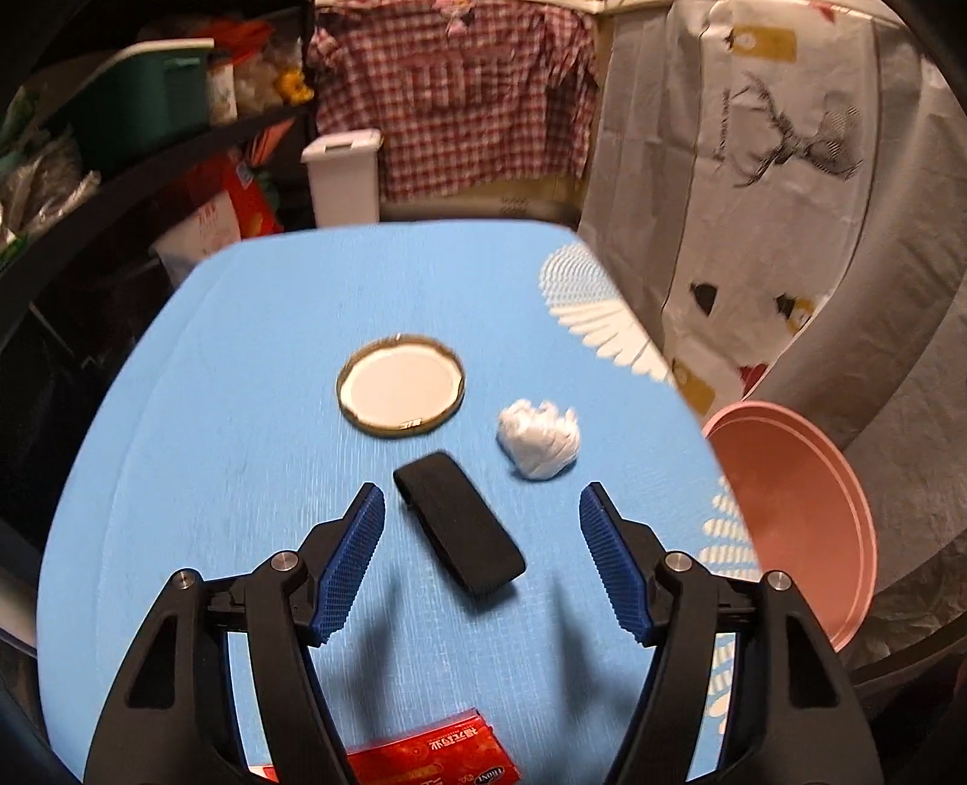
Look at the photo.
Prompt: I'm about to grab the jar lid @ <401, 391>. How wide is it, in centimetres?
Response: Approx. 7.9 centimetres.

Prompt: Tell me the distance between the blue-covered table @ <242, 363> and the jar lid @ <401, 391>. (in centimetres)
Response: Approx. 12.8 centimetres.

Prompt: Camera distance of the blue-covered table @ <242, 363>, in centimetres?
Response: Approx. 23.0 centimetres.

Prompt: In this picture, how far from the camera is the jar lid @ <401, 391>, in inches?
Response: Approx. 8.7 inches.

